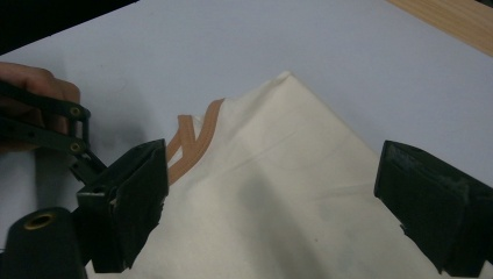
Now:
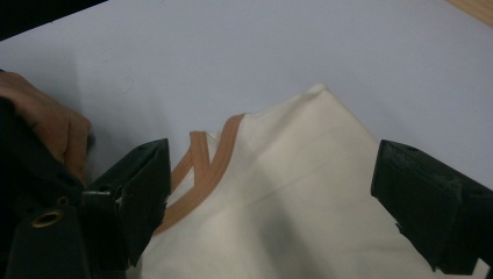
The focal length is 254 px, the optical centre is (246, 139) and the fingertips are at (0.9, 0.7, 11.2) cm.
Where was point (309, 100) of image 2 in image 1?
[278, 84]
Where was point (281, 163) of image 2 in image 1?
[257, 135]
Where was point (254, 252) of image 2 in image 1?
[234, 207]
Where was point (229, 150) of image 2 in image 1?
[212, 128]
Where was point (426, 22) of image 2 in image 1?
[376, 20]
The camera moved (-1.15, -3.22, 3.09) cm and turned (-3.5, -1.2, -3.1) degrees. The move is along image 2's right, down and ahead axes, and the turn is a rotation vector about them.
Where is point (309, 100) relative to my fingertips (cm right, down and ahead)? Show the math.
In image 1: (278, 84)
Lens distortion: small
Corrected for the turn = (278, 84) rotated by (3.5, 1.2, 3.1) degrees = (287, 69)
Shift in y = 69 - 100 = -31 px
Pixels from centre = 69 - 139 = -70 px
Depth = (focal length * move down - pixels from centre * move ahead) / shift = (254 * (-3.22) - (-70) * 3.09) / (-31) = (-817.88 - (-216.3)) / (-31) = -601.58 / (-31) = 19.4 cm
Right of the camera = (x - centre x) * depth / focal length = (309 - 246) * 19.4 / 254 = 4.8 cm
Down from the camera = (y - centre y) * depth / focal length = (100 - 139) * 19.4 / 254 = -3.0 cm
Offset = (right, down, depth) - fingertips = (4.8, -3.0, 19.4) - (0.9, 0.7, 11.2) = (3.9, -3.7, 8.2) cm
Between the fingers? no
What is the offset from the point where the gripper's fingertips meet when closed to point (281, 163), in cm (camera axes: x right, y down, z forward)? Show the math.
In image 1: (257, 135)
Lens distortion: small
Corrected for the turn = (257, 135) rotated by (3.5, 1.2, 3.1) degrees = (263, 120)
Shift in y = 120 - 163 = -43 px
Pixels from centre = 120 - 139 = -19 px
Depth = (focal length * move down - pixels from centre * move ahead) / shift = (254 * (-3.22) - (-19) * 3.09) / (-43) = (-817.88 - (-58.71)) / (-43) = -759.17 / (-43) = 17.7 cm
Right of the camera = (x - centre x) * depth / focal length = (281 - 246) * 17.7 / 254 = 2.4 cm
Down from the camera = (y - centre y) * depth / focal length = (163 - 139) * 17.7 / 254 = 1.7 cm
Offset = (right, down, depth) - fingertips = (2.4, 1.7, 17.7) - (0.9, 0.7, 11.2) = (1.5, 1.0, 6.5) cm
Between the fingers? no
